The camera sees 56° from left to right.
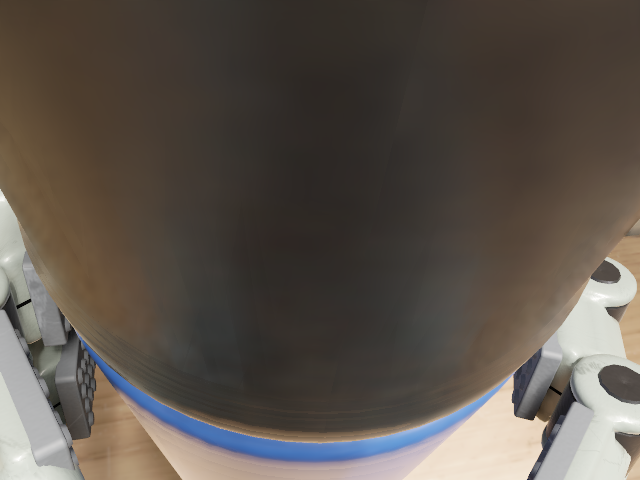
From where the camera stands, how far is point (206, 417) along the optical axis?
0.205 feet

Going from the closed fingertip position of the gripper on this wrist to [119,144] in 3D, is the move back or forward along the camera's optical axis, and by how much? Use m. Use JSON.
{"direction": "back", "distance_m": 0.116}

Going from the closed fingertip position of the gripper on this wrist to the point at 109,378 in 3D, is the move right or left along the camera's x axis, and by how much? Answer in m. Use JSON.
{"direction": "left", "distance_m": 0.024}

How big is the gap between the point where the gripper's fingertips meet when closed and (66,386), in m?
0.07

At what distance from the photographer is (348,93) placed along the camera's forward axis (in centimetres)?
2.4

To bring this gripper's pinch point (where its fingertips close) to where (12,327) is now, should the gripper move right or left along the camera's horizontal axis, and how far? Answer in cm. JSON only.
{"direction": "left", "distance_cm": 3.8}

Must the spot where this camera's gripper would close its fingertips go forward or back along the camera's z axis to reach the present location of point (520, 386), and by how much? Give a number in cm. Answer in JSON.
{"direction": "back", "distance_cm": 3.6}

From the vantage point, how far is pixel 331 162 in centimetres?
2.7

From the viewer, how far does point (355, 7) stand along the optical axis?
0.81 inches

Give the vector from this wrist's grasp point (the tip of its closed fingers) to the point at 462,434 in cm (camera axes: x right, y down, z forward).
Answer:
(6.6, 9.3, 11.9)

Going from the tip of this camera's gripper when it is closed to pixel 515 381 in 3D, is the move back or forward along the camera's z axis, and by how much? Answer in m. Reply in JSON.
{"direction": "back", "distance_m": 0.029}

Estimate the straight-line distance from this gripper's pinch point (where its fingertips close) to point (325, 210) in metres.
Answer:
0.12

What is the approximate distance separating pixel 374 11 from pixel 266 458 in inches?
2.46

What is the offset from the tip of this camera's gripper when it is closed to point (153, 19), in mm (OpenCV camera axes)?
(-3, -2, -123)

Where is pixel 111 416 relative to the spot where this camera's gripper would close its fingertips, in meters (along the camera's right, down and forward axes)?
(-0.087, 0.083, 0.113)

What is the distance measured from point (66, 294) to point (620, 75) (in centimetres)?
5.3

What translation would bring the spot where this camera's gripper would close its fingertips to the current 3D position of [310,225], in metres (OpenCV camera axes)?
(0.002, 0.006, -0.114)

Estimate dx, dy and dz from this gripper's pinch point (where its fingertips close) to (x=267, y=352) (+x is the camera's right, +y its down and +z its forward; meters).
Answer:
(-0.001, 0.015, -0.099)

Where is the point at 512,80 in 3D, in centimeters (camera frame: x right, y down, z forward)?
(0.8, -0.6, 2.4)

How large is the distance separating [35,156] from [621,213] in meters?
0.04
